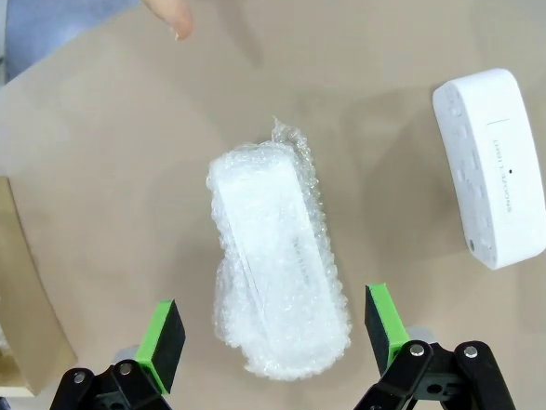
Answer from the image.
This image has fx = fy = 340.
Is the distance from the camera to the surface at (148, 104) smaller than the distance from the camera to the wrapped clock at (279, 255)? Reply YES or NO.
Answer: NO
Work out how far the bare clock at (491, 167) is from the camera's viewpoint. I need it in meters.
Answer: 0.182
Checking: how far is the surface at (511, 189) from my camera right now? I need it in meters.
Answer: 0.180
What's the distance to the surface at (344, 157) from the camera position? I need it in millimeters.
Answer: 264
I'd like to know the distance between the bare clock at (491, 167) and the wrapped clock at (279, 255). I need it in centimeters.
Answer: 14.5
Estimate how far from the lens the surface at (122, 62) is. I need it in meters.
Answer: 0.281
